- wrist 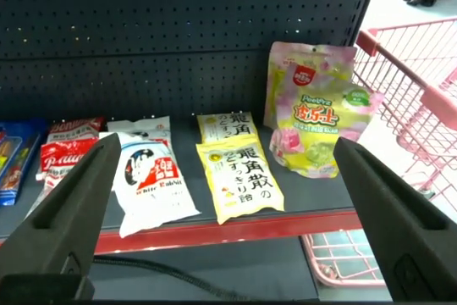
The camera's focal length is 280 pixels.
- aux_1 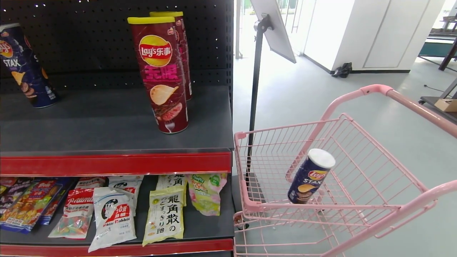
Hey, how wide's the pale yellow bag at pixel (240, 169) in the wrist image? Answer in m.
0.12 m

